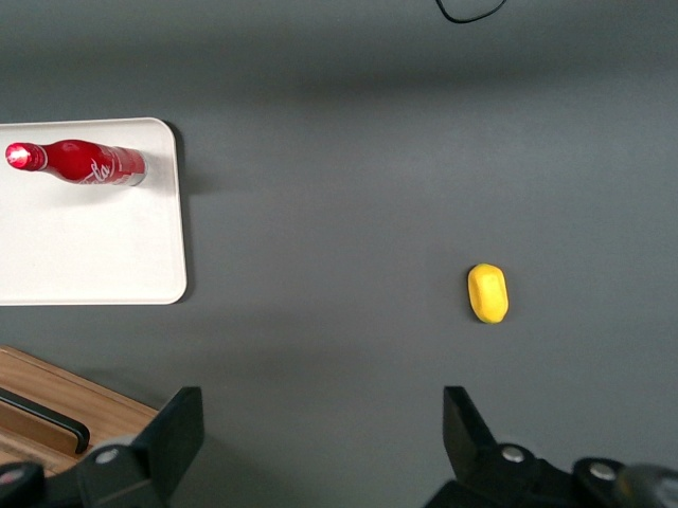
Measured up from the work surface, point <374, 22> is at 0 inches.
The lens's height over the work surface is 22 inches.
